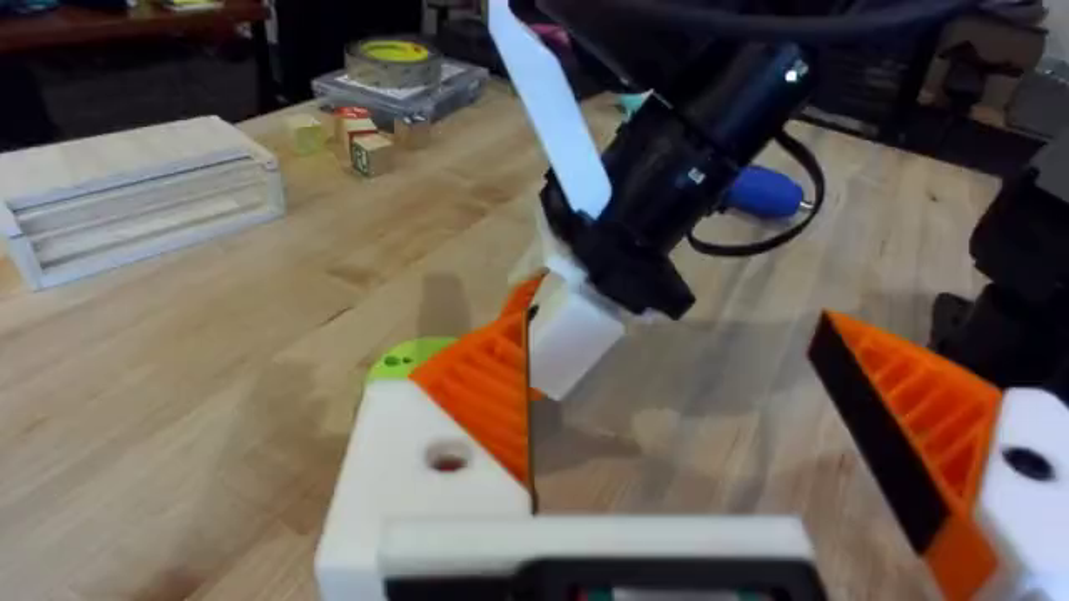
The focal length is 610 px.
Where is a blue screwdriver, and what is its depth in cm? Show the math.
Location: (760, 189)
Opposite edges: (758, 216), (772, 170)
Size in the image = sqrt((772 - 758)**2 + (216 - 170)**2) = 48 px
Physical size ~ 4.7 cm
Distance from the camera = focal length * physical size / size in the image = 610 * 4.7 / 48 = 59.7 cm
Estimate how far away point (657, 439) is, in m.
0.37
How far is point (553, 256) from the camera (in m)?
0.28
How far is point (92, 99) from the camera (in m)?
2.65
